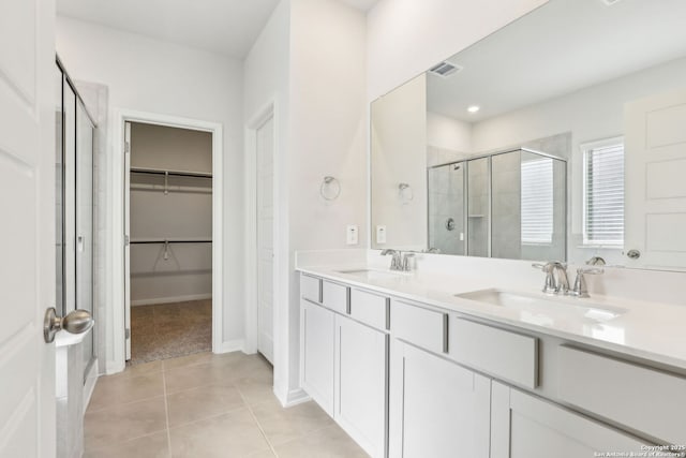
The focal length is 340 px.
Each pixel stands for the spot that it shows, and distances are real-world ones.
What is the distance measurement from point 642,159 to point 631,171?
0.05m

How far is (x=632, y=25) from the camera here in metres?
1.23

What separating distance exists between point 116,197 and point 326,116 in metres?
1.82

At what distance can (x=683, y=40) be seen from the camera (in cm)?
110

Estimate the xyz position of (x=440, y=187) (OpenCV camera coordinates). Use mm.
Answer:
(563, -243, 2000)

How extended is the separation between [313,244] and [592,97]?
5.37 feet

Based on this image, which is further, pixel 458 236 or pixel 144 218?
pixel 144 218

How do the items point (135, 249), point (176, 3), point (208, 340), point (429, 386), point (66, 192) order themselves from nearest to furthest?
point (429, 386)
point (66, 192)
point (176, 3)
point (208, 340)
point (135, 249)

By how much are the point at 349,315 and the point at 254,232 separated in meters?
1.71

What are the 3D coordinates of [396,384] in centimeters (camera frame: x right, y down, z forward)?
(22, 65, 145)

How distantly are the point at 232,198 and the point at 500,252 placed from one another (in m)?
2.43

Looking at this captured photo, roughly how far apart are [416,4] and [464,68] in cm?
59

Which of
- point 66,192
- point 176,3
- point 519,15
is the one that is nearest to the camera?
point 519,15

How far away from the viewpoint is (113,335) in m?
2.75

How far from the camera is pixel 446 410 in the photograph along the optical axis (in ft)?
3.98

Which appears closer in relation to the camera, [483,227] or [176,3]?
[483,227]

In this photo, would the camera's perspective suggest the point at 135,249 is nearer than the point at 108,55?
No

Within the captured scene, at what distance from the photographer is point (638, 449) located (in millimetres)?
769

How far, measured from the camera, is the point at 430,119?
2.05m

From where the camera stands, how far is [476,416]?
110 cm

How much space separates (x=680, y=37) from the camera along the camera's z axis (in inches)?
43.6

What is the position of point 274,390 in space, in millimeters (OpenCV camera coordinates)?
(-475, 1129, 2402)

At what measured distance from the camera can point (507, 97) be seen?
1.65 m
